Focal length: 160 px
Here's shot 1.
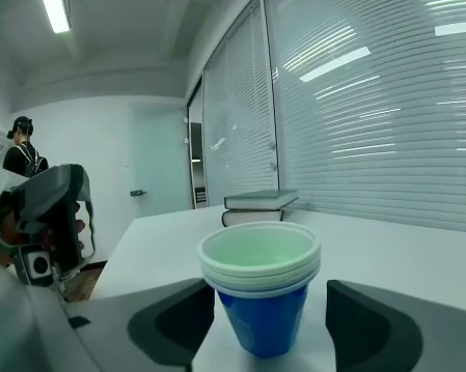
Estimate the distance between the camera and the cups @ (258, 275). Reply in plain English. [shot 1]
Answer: It's roughly 6 centimeters from the lens.
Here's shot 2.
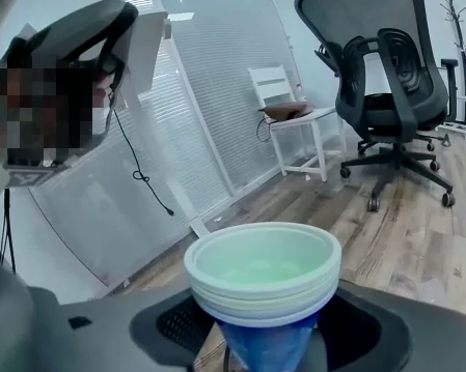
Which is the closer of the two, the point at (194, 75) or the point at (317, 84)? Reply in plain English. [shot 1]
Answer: The point at (317, 84) is nearer the lens.
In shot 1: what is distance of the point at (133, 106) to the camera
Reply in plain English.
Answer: Its depth is about 225 centimeters.
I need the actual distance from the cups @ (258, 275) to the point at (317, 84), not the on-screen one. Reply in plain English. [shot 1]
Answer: I'd say 67 centimeters.
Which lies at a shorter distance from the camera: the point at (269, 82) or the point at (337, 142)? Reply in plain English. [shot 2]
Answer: Going with the point at (269, 82).
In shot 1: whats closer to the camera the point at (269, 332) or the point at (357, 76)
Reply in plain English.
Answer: The point at (269, 332) sits closer.
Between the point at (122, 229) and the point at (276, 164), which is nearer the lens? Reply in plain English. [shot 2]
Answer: The point at (122, 229), it seems.
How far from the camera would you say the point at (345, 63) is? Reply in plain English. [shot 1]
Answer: About 37 centimeters.
